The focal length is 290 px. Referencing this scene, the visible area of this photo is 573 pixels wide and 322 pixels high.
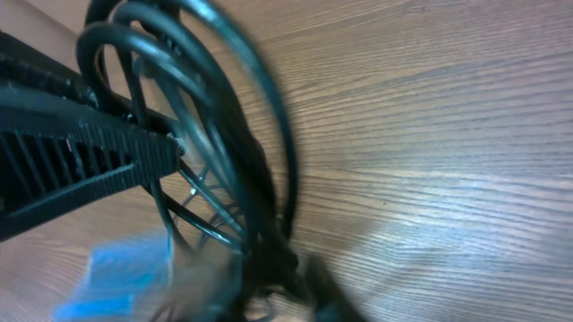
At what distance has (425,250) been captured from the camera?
0.264 metres

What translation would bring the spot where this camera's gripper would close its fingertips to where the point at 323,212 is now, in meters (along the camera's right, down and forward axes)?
(0.044, 0.024, 0.228)

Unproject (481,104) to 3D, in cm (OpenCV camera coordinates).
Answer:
(19.3, -5.4, 28.1)

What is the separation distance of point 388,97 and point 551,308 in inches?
9.01

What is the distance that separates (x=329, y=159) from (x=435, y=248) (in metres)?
0.140

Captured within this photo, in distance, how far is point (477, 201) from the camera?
0.845ft

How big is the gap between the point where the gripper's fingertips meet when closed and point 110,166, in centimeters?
7.0

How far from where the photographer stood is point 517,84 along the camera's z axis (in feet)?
0.893

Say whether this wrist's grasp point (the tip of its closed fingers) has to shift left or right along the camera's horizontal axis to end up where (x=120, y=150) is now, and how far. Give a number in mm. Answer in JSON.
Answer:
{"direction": "left", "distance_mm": 57}

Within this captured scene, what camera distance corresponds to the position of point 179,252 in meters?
0.401

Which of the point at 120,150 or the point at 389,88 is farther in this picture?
the point at 389,88

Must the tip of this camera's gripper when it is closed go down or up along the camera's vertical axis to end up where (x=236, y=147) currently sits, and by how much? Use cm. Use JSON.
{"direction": "up", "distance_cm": 3.9}

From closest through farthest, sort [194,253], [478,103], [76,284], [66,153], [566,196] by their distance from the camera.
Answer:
[66,153] < [566,196] < [478,103] < [194,253] < [76,284]

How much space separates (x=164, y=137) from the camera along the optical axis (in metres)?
0.105

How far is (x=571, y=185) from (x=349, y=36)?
11.04 inches

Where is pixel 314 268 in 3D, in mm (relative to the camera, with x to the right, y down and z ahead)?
(32, 116, 307)

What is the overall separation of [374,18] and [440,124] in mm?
174

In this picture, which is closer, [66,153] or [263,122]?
[66,153]

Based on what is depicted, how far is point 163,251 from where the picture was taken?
1.368ft

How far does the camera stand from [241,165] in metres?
0.100

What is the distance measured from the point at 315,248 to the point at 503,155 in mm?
199

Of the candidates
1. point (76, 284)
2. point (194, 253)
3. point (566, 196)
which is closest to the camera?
point (566, 196)

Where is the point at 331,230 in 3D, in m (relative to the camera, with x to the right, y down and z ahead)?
(0.051, 0.076, 0.312)

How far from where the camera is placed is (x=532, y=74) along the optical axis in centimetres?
26.9

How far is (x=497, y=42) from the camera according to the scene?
11.54 inches

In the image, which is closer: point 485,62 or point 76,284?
point 485,62

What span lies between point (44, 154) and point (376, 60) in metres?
0.344
